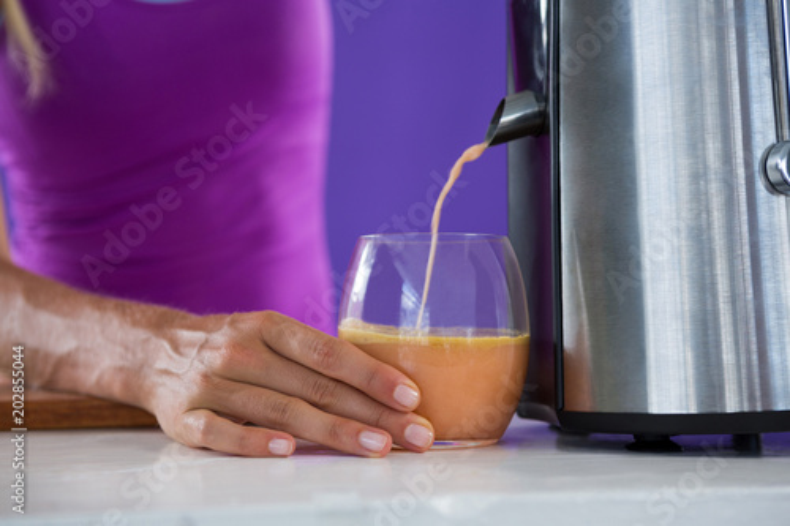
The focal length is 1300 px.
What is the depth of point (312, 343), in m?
0.63
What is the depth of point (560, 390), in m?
0.64
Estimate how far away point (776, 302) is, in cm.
60.5
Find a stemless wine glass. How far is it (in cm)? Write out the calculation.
Location: (447, 327)
Opposite edges: (386, 234), (506, 427)
Size in pixels = sqrt((506 - 386)^2 + (427 - 234)^2) = 227 px
Real size ≈ 10.8 cm
Distance from the camera = focal length * real size / size in pixels = 1300 * 10.8 / 227 = 61.9 cm
